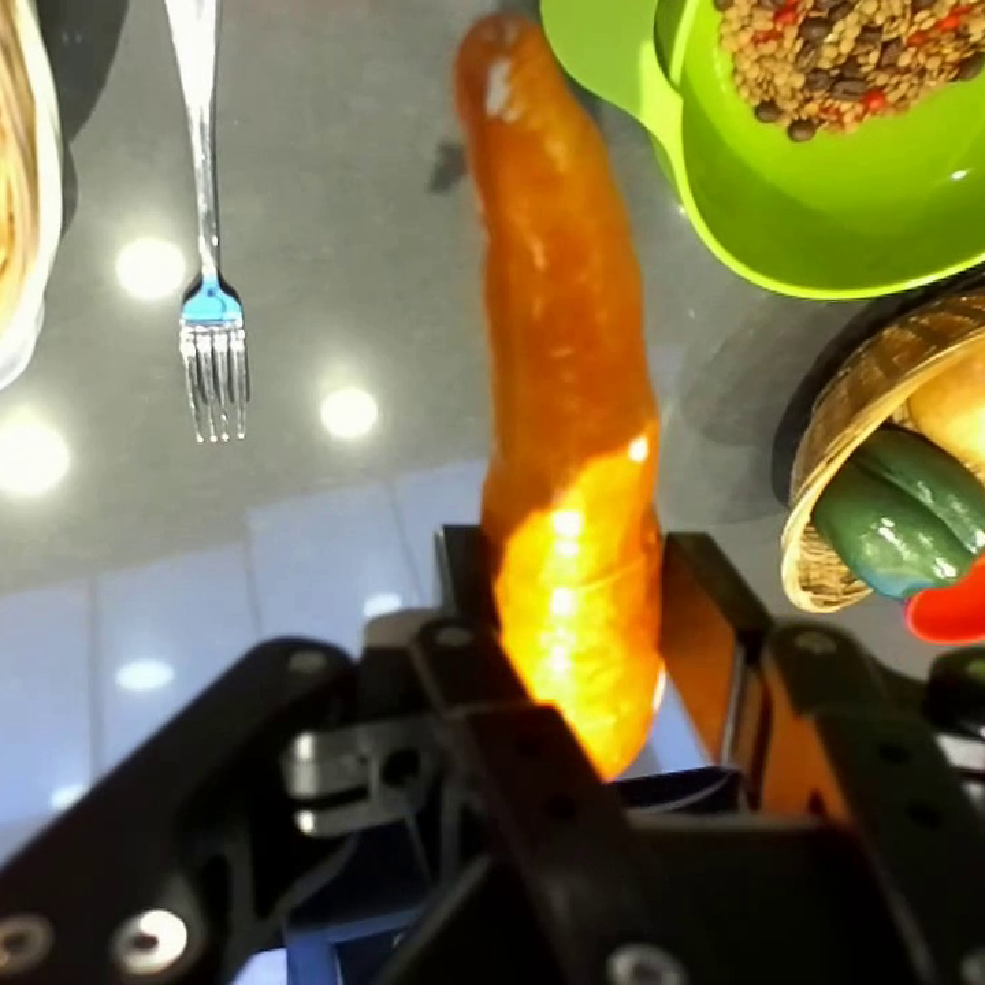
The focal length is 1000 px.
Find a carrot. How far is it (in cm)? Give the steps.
Location: (572, 531)
Edges: (494, 399), (650, 390)
Apparent span = sqrt((650 - 494)^2 + (399 - 390)^2) = 156 px
Actual span ≈ 2.4 cm
Depth = focal length * actual span / apparent span = 1000 * 2.4 / 156 = 15.4 cm
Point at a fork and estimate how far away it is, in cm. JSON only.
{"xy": [214, 339], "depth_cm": 41.5}
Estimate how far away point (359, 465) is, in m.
0.50
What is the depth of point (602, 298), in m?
0.15
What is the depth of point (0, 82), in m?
0.21
